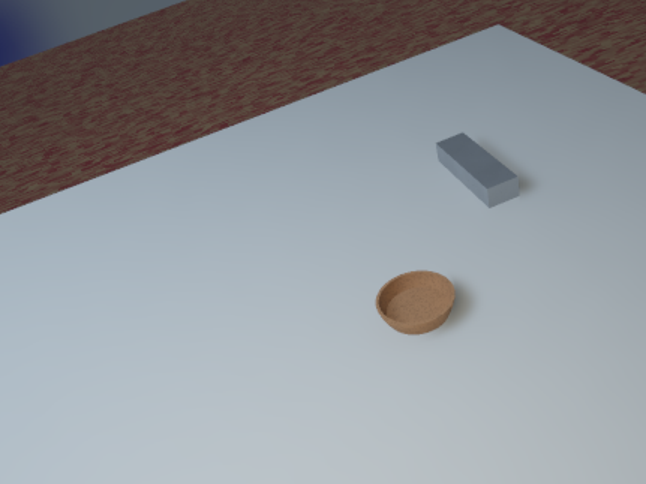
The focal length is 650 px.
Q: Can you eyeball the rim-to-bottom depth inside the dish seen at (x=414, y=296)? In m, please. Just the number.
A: 0.014
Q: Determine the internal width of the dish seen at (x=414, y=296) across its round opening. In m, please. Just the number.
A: 0.063
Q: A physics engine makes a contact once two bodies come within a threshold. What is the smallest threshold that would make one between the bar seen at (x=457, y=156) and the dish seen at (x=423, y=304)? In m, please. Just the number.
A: 0.123
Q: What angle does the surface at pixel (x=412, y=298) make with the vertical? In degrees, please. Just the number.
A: 90
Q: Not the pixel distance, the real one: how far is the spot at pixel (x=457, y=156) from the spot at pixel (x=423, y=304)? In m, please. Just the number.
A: 0.213
